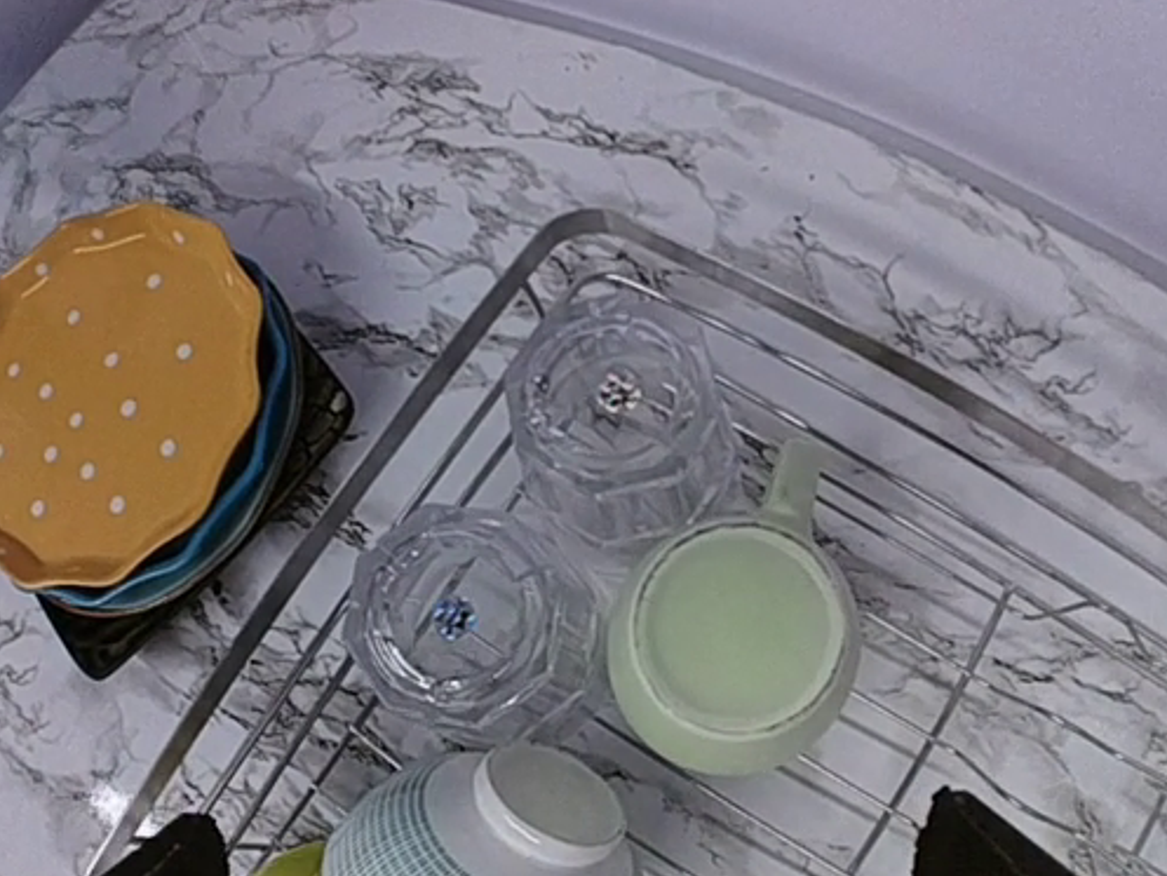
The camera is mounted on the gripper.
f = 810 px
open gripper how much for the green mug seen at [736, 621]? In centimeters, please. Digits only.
6.7
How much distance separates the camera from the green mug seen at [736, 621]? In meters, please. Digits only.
0.198
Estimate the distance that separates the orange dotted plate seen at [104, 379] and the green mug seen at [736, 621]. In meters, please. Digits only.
0.314
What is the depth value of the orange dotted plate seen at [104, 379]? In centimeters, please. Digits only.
34.8
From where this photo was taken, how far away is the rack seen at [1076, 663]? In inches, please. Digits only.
11.5
